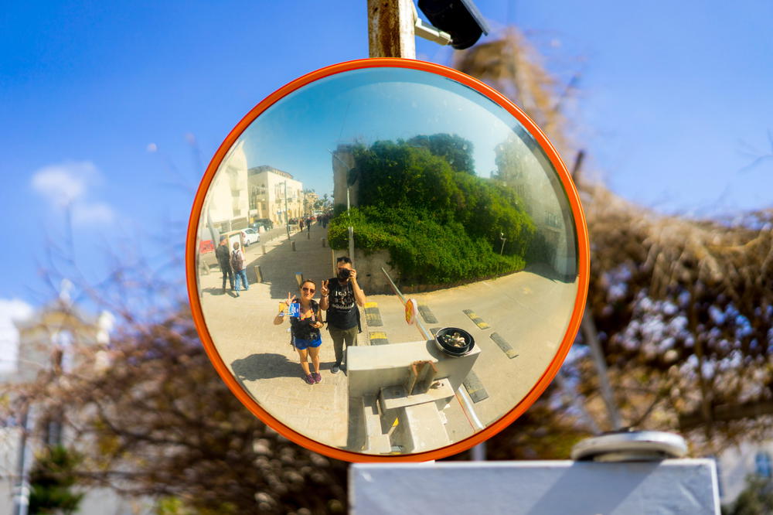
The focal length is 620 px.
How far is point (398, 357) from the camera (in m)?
0.916
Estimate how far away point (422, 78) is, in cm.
95.9
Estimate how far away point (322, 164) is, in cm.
89.2
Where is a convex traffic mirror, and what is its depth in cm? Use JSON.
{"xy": [387, 260], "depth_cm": 89.7}
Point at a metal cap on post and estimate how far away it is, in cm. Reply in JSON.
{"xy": [630, 446], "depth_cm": 100.8}
